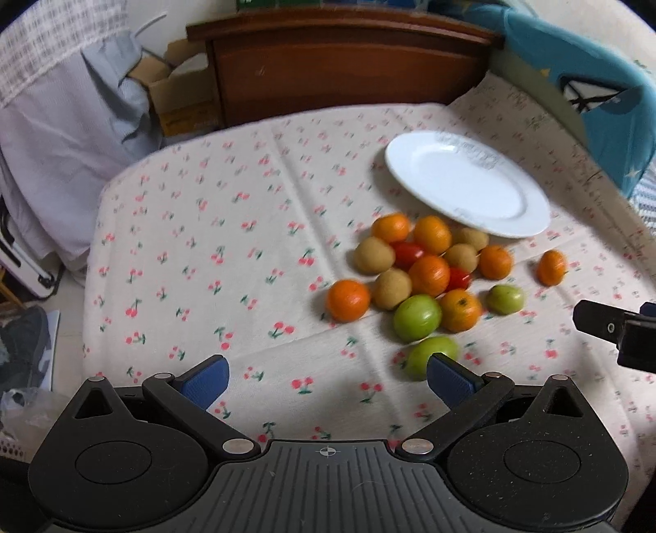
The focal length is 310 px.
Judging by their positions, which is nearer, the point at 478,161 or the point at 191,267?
the point at 191,267

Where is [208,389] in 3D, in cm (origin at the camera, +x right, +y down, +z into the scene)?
(-5.1, 4.5, 11.7)

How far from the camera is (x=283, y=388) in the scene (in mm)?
189

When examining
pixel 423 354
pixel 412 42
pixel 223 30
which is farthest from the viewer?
pixel 412 42

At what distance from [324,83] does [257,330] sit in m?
0.388

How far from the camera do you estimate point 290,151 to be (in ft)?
1.108

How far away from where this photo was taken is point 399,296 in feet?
0.693

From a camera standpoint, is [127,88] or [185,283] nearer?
[185,283]

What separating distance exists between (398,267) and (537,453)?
0.650ft

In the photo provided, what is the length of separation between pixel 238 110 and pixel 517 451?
501 mm

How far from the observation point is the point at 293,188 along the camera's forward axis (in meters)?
0.300

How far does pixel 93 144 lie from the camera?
1.275 feet

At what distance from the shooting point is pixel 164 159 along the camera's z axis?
13.10 inches

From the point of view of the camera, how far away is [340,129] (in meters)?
0.371

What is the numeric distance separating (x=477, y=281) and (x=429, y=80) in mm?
379

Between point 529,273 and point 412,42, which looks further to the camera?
point 412,42

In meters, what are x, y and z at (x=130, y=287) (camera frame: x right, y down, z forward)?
(-0.174, 0.004, 0.228)

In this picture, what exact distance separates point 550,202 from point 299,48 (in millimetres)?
405

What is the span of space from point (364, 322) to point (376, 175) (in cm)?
18.0

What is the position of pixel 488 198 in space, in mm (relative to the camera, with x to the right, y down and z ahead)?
(178, -94, 299)

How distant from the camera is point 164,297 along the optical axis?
225mm

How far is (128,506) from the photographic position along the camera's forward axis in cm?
3.5

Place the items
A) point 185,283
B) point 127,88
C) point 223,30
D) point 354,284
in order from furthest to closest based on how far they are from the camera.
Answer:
point 127,88
point 223,30
point 185,283
point 354,284
